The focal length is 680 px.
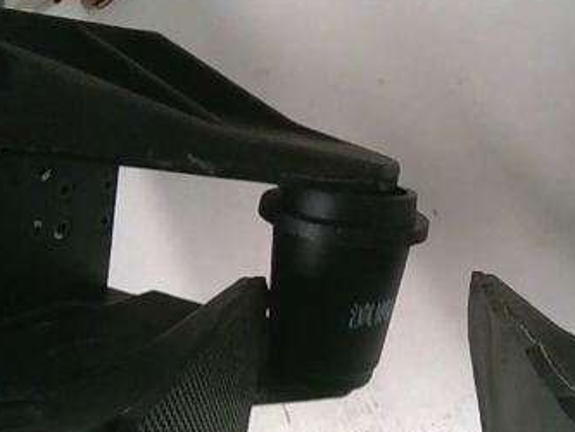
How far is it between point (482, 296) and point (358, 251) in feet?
0.09

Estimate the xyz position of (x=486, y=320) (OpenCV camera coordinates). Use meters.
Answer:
(0.036, 0.019, 0.118)

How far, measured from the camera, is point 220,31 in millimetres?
441

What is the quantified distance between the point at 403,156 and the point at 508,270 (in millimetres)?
81

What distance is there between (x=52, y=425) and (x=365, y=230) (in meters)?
0.07

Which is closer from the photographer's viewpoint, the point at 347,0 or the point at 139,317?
the point at 139,317

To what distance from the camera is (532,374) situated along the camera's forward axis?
8.5 centimetres

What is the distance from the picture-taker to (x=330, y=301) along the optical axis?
0.452 feet

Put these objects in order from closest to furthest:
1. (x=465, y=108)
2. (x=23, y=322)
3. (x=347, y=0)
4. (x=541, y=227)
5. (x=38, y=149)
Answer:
(x=38, y=149), (x=23, y=322), (x=541, y=227), (x=465, y=108), (x=347, y=0)

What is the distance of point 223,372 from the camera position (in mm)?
112

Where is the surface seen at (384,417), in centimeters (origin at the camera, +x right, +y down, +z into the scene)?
(4.0, 8.2, 27.6)

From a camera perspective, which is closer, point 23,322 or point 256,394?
point 256,394

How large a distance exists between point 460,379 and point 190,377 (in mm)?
193

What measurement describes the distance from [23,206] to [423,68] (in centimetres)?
22.6

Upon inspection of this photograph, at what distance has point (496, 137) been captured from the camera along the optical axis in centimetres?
29.6

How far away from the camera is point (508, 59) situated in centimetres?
30.7

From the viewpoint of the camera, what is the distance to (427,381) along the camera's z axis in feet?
0.89

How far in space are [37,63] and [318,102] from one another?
252 mm

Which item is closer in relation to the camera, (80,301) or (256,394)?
(256,394)

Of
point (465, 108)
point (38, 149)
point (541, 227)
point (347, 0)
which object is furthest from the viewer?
point (347, 0)

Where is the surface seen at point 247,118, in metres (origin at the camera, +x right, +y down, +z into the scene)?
(-0.008, -0.021, 0.151)

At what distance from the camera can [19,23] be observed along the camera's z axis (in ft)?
0.48

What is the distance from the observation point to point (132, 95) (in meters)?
0.13
